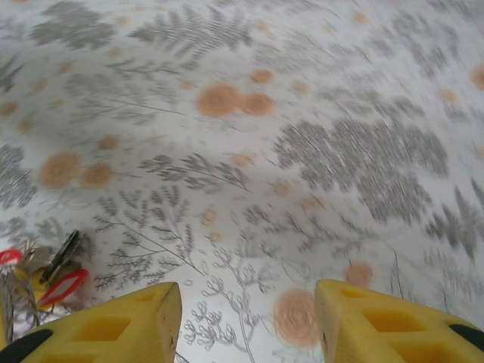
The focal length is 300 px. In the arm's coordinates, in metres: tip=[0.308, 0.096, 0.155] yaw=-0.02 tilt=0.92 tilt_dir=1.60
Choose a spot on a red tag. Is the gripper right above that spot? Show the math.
Red tag: pixel (71, 281)
Where the gripper would land: (260, 318)
Error right in the picture ≈ -0.149 m
Error up in the picture ≈ 0.029 m
Picture right, in the arm's axes = (cos(yaw), sin(yaw)) = (cos(-0.02), sin(-0.02)) = (1.000, -0.020)
Picture up, in the arm's axes = (-sin(yaw), cos(yaw)) = (0.020, 1.000)
Move = error right · picture right + error up · picture up = -0.149 · (1.000, -0.020) + 0.029 · (0.020, 1.000) = (-0.148, 0.032) m
New position = tip + move = (0.308, 0.096) + (-0.148, 0.032) = (0.160, 0.128) m
Distance to move = √((-0.148)² + 0.032²) = 0.151 m
Lined up (within 0.02 m)? 0.151 ≥ 0.02, so no
